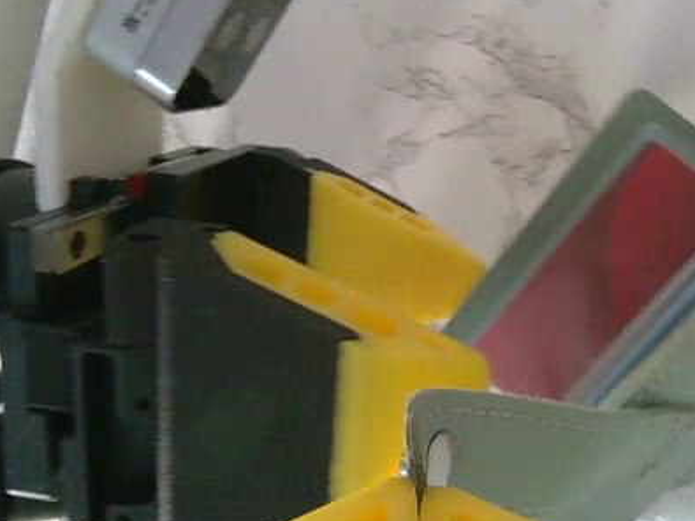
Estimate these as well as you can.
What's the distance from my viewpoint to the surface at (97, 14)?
150 mm.
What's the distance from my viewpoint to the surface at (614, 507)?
174 mm.
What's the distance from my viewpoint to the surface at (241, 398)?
126 mm.
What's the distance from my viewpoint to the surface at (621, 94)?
214 mm.
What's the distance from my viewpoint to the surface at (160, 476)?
135 mm.
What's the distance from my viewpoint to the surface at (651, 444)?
165 mm.
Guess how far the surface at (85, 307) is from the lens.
152 mm.
